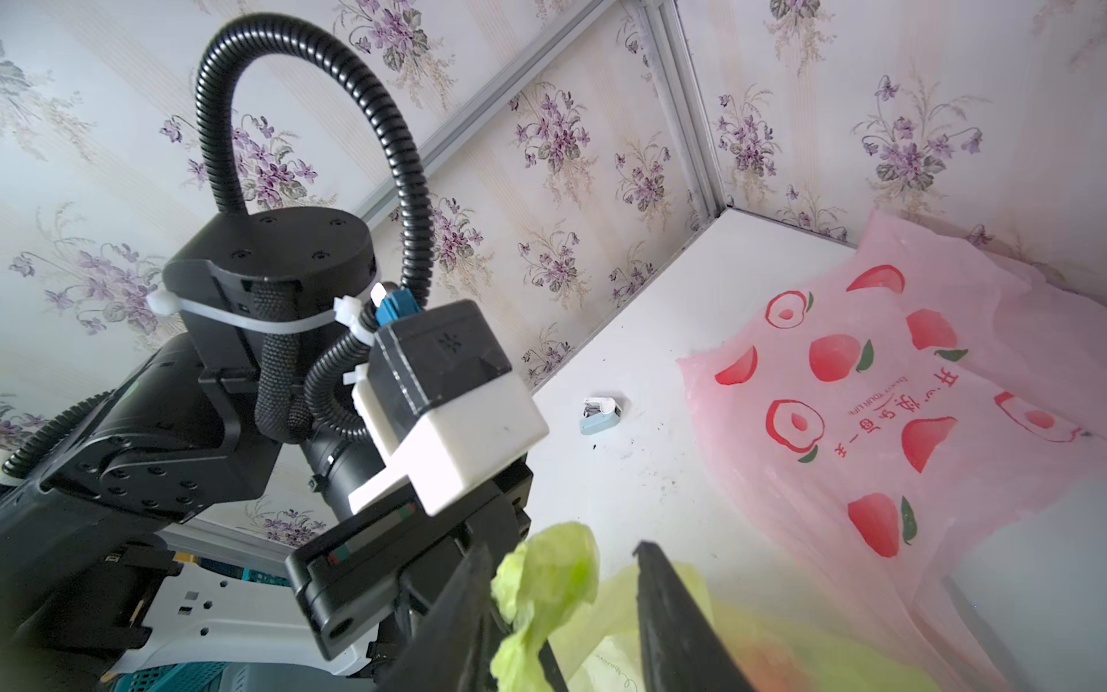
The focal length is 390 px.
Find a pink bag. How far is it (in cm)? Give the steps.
Location: (901, 409)
Endpoints: (819, 580), (966, 243)
Span in pixels = sqrt((966 - 819)^2 + (580 - 243)^2) = 368 px
Physical span: about 37.1 cm
Depth = focal length * physical span / span in pixels = 390 * 37.1 / 368 = 39.3 cm
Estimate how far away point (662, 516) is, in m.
0.48
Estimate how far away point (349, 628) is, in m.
0.13
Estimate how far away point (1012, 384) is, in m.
0.38
